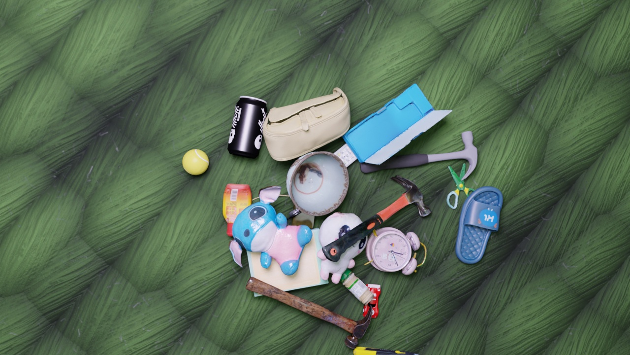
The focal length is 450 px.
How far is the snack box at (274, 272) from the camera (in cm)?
116.2
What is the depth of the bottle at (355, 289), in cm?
116.0
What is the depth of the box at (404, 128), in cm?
113.7
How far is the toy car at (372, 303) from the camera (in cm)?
118.2
